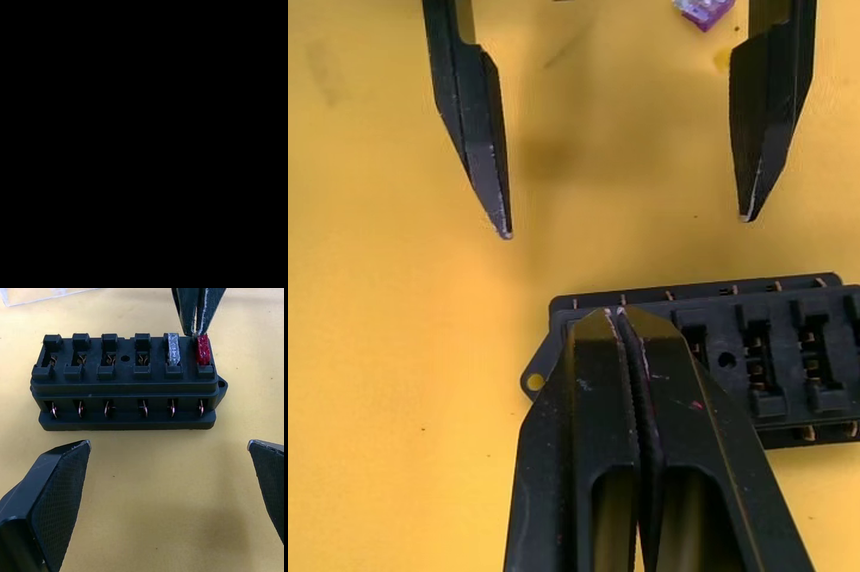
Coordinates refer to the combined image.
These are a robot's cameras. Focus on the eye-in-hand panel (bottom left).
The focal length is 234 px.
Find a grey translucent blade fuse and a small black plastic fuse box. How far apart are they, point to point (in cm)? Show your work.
Grey translucent blade fuse: pixel (171, 349), depth ≈ 11.9 cm
Small black plastic fuse box: pixel (127, 382), depth ≈ 11.4 cm
Offset in the image plane ≈ 2.9 cm
Depth offset = 11.9 - 11.4 = 0.5 cm
Distance = √(offset in the image plane² + depth offset²) = √(2.9² + 0.5²) = 2.9 cm
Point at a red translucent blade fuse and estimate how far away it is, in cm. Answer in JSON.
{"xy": [202, 349], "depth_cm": 11.7}
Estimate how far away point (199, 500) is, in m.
0.107
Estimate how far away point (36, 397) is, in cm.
11.8
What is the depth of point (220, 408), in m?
0.136
